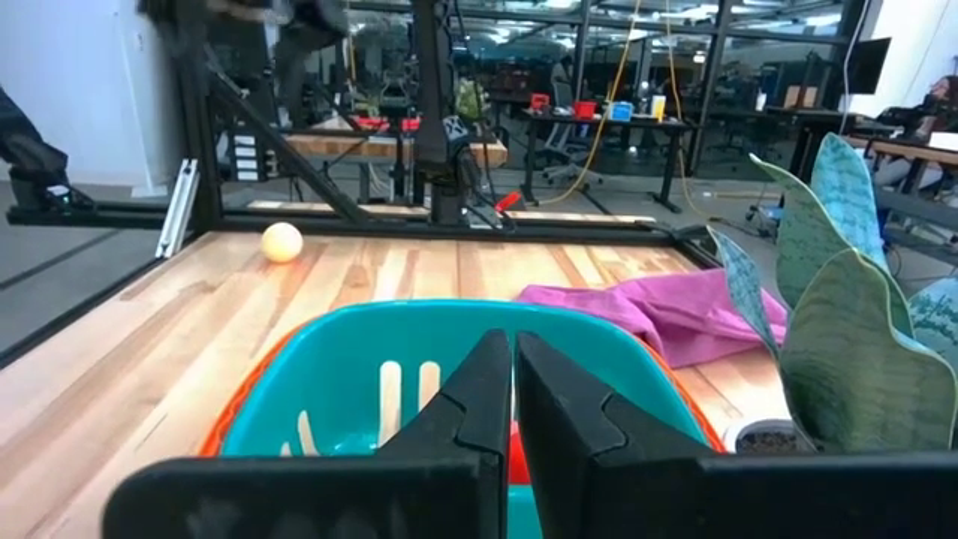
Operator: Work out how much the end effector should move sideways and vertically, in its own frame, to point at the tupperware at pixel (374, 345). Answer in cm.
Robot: Left 7.6 cm / down 10.2 cm
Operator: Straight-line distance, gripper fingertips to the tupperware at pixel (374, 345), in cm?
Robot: Around 22.4 cm
